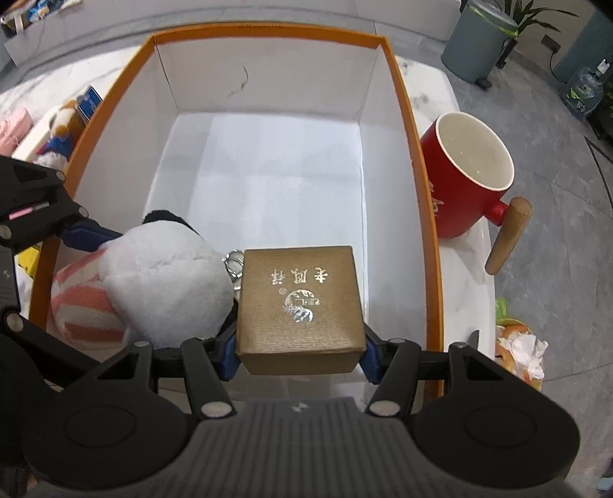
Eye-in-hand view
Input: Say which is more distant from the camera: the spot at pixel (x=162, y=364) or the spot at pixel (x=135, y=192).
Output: the spot at pixel (x=135, y=192)
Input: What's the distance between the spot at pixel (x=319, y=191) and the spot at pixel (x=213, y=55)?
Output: 17.5 centimetres
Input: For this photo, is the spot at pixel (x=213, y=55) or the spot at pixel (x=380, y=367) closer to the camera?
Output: the spot at pixel (x=380, y=367)
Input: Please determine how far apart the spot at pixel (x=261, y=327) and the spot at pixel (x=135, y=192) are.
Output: 19.7 centimetres
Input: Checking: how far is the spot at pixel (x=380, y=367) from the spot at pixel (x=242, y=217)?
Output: 19.0 centimetres
